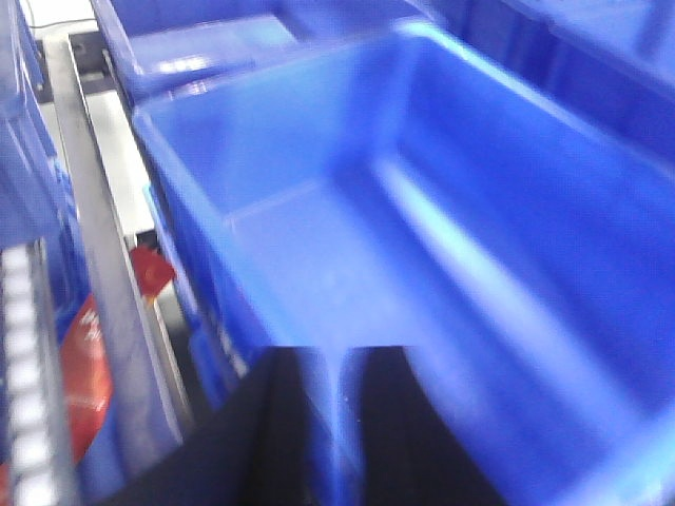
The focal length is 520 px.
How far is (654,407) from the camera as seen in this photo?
0.417 m

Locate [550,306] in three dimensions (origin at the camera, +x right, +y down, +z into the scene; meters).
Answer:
(0.207, 0.071, 0.480)

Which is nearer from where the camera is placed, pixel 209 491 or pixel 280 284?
pixel 209 491

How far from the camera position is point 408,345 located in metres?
0.459

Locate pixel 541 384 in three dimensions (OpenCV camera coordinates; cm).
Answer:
(17.8, 12.7, 42.9)

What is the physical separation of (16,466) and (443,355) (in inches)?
13.06

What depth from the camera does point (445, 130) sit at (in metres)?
0.574

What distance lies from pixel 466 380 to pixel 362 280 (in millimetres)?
133

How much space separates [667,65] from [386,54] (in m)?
0.379

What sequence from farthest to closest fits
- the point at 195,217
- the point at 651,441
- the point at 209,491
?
the point at 195,217 → the point at 651,441 → the point at 209,491

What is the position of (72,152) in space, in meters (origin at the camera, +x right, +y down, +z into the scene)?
(-0.305, -0.093, 0.635)

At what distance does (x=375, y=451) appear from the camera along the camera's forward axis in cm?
8.4

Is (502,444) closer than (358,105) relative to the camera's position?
Yes

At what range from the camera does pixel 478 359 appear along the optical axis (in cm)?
44.0

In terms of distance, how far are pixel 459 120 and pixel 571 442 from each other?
319 mm

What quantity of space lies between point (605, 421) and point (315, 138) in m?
0.372

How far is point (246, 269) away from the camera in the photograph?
0.305 metres

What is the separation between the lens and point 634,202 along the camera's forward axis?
1.332ft

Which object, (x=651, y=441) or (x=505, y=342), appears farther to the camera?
(x=505, y=342)

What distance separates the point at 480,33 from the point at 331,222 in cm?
38.8

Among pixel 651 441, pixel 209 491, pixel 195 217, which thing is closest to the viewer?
pixel 209 491

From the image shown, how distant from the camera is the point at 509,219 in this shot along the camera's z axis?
524mm

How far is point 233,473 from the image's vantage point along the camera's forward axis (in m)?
0.077
